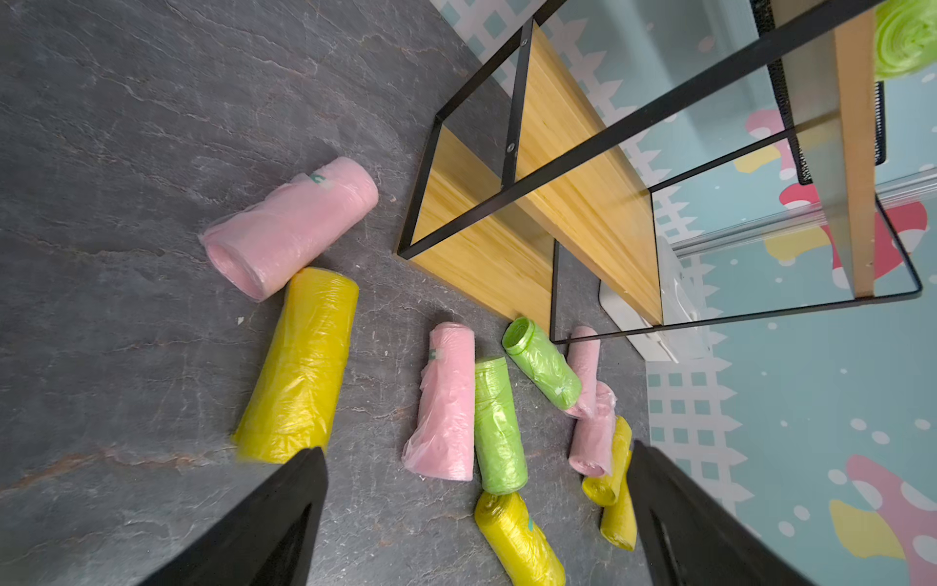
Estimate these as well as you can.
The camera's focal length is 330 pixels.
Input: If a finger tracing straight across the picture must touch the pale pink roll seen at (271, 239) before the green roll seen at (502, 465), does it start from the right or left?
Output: left
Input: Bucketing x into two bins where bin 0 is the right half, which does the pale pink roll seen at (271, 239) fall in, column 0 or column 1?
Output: column 1
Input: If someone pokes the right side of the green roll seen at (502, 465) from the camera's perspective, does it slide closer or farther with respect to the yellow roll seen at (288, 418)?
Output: closer
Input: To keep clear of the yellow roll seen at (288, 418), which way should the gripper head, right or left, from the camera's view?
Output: right
